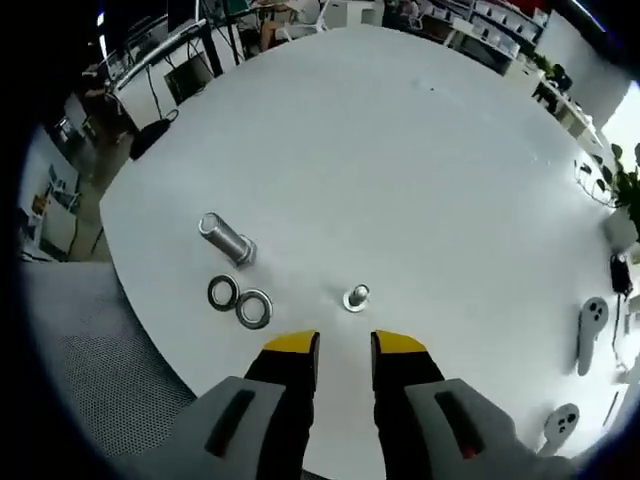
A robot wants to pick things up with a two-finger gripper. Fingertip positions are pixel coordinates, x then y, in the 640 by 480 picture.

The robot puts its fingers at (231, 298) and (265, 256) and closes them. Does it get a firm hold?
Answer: No

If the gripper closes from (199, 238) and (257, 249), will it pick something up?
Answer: Yes

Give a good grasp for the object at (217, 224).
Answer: [[213, 261], [243, 221]]

